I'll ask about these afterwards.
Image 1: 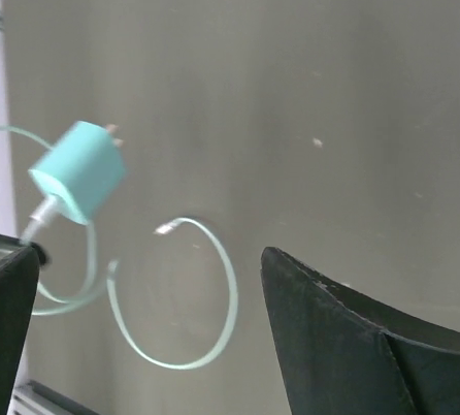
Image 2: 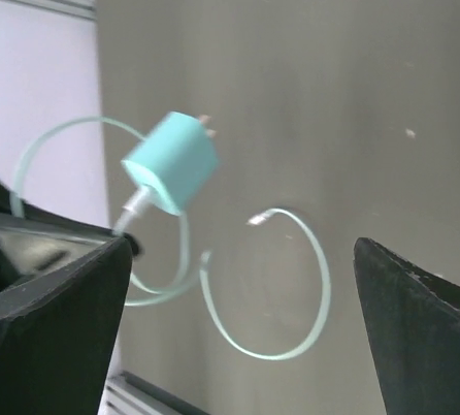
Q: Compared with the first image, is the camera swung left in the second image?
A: yes
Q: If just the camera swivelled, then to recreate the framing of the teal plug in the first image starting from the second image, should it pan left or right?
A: right
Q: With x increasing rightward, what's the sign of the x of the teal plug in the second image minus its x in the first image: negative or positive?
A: positive
